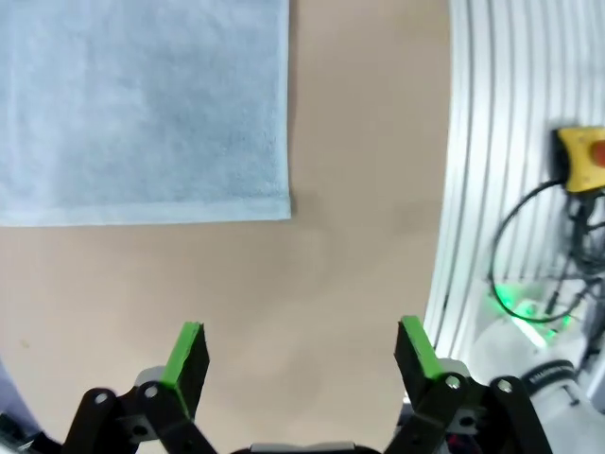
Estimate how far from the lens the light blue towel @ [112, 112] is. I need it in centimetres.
24.2 cm.

